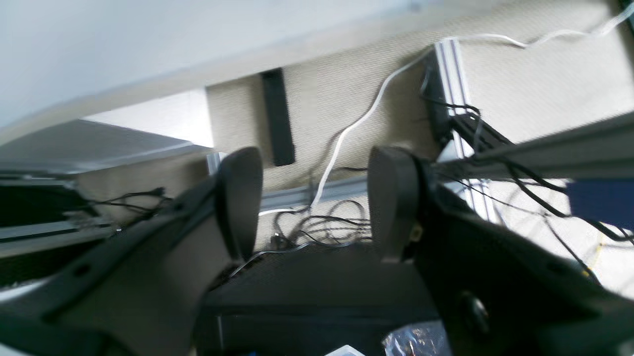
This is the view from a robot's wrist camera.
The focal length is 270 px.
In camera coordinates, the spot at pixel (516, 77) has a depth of 54.3 centimetres.
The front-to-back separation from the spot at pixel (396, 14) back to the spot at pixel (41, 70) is 5.5 centimetres.
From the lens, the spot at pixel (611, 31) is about 50.6 centimetres away.
